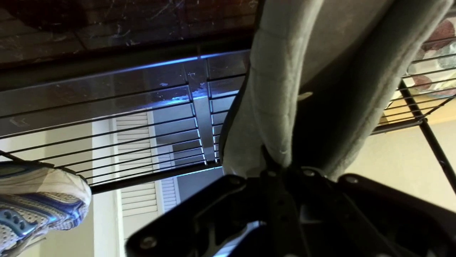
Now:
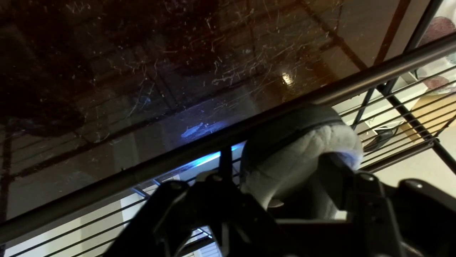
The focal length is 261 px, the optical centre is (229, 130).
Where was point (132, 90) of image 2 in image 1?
out of view
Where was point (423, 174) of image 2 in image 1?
[382, 163]
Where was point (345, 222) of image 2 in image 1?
on the gripper
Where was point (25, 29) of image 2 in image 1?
out of view
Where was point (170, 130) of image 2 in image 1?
hidden
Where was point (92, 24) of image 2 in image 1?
out of view
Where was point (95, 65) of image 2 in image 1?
out of view
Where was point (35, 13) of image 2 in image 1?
out of view
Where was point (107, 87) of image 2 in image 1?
out of view
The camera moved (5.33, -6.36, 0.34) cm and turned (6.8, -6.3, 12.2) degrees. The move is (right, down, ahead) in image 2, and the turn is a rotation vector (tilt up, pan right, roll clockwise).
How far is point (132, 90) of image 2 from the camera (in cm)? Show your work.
Same point in image 1: out of view, so can't triangulate
Estimated depth ≈ 31.2 cm
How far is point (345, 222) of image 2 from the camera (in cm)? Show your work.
Same point in image 1: it moves with the camera, so can't triangulate
Estimated depth ≈ 9.6 cm
